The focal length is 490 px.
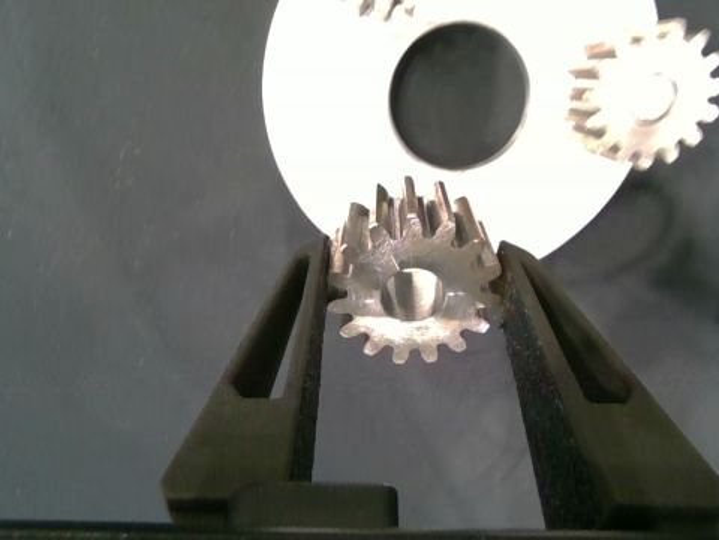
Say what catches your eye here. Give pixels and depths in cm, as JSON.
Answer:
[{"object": "white carrier disc", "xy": [327, 135], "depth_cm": 17.9}, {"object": "silvery planetary gear", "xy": [414, 285], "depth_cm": 11.8}]

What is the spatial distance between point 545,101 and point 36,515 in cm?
31.8

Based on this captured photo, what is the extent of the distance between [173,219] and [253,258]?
0.116 feet

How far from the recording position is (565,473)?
7.5 centimetres

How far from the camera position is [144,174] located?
0.621ft

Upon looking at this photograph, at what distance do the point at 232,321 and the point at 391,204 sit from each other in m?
0.120

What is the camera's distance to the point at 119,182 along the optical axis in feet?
0.626

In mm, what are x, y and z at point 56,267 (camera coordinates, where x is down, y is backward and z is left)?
(-1, -205, 127)

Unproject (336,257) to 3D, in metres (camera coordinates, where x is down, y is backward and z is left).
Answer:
(-0.003, -0.112, 0.005)

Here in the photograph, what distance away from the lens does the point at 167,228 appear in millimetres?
198

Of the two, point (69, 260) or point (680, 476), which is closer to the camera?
point (680, 476)

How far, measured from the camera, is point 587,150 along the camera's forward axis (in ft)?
0.558

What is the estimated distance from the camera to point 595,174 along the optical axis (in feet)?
0.600

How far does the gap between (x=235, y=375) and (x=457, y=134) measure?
13.5 centimetres

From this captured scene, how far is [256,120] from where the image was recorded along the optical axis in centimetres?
18.1

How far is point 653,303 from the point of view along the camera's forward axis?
0.209 m

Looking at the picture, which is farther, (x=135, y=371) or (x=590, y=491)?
(x=135, y=371)

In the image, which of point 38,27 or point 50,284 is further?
point 50,284
